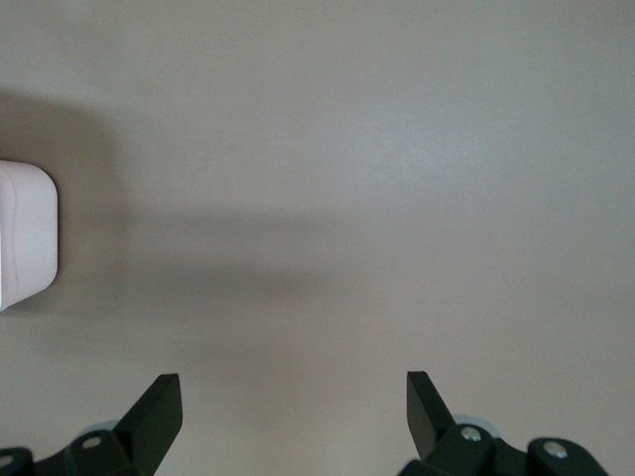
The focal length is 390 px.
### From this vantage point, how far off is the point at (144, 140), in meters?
approximately 0.551 meters

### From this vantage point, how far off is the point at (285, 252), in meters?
approximately 0.564 meters

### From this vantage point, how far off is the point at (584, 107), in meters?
approximately 0.503 meters

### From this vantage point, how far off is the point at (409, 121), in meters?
approximately 0.521 meters

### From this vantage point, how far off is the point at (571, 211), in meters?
approximately 0.526 meters

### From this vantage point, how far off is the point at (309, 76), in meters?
approximately 0.521 meters

